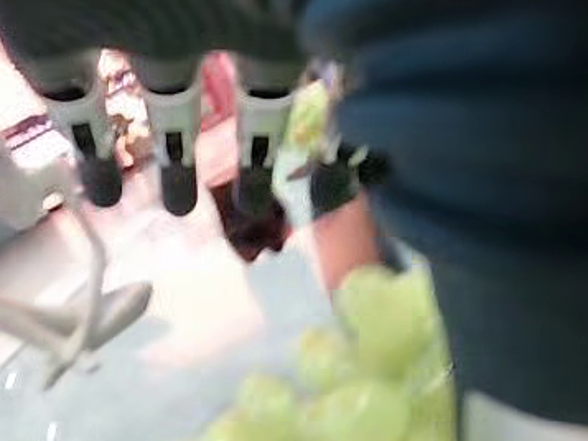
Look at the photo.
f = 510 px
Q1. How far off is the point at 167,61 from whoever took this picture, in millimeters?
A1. 107 millimeters

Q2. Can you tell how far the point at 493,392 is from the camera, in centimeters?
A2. 6.4 centimeters

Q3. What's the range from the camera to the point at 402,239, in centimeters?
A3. 6.5 centimeters

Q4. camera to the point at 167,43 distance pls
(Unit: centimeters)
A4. 9.8 centimeters

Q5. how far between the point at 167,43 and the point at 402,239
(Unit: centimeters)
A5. 5.9 centimeters

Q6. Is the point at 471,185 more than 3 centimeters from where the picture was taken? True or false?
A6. True

